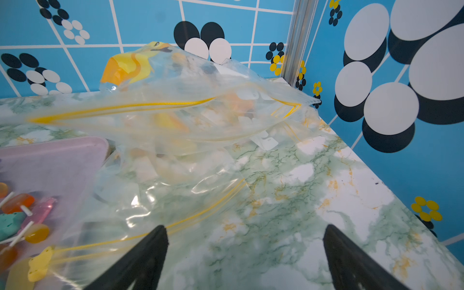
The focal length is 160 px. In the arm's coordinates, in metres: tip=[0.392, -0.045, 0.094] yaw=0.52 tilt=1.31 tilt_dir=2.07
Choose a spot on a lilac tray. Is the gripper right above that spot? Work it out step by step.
Lilac tray: pixel (54, 163)
Going straight down, the gripper lands at: (235, 271)
Error right in the image ≈ -0.236 m
Error up in the image ≈ 0.098 m
Image right, in the arm's axes = (cos(yaw), sin(yaw)) = (cos(0.52), sin(0.52)) = (0.868, 0.497)
Image up, in the arm's axes = (-sin(yaw), cos(yaw)) = (-0.497, 0.868)
Move = error right × image right + error up × image up = -0.236 × (0.868, 0.497) + 0.098 × (-0.497, 0.868) = (-0.254, -0.032) m
Goal = tip + move = (0.392, -0.045) + (-0.254, -0.032) = (0.138, -0.077) m
Distance to move = √((-0.254)² + (-0.032)²) = 0.256 m
Lined up (within 0.02 m)? 0.256 ≥ 0.02, so no
